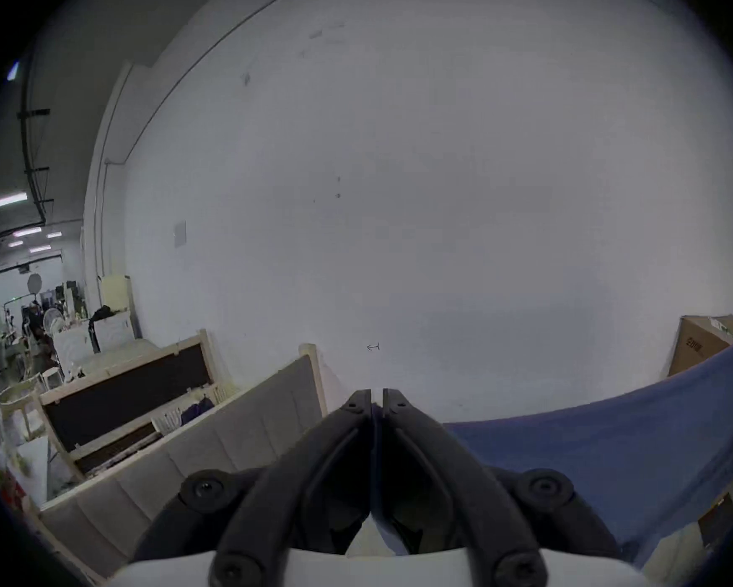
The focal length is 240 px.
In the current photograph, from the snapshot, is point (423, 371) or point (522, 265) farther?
point (423, 371)

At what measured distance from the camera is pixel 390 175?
70.0 cm

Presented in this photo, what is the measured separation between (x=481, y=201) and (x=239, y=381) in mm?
1501

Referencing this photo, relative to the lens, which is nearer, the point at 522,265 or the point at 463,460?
the point at 463,460

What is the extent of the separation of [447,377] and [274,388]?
586mm

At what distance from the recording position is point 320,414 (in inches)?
36.32

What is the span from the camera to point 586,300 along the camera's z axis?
518 millimetres

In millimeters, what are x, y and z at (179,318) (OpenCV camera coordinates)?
(-1454, 194, 1483)

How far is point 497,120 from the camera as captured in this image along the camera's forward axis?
1.703ft

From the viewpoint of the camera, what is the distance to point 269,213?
92.6cm

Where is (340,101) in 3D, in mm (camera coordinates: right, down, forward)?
(-103, -719, 704)

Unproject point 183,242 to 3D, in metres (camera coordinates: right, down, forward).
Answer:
(-1.237, -0.345, 1.282)

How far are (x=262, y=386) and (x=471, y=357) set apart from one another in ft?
2.215

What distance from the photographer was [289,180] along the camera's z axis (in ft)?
2.811

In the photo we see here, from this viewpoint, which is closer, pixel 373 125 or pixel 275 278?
pixel 373 125

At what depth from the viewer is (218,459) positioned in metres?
0.469

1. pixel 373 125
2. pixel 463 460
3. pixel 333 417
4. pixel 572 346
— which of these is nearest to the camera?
pixel 463 460

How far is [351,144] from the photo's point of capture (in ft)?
2.391

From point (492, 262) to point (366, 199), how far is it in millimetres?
445

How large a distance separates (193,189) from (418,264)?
145.3 centimetres

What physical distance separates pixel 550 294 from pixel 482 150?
1.559 feet

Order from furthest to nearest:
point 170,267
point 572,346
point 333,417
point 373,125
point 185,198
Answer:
point 170,267, point 185,198, point 373,125, point 572,346, point 333,417

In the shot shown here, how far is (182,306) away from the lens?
1421 millimetres
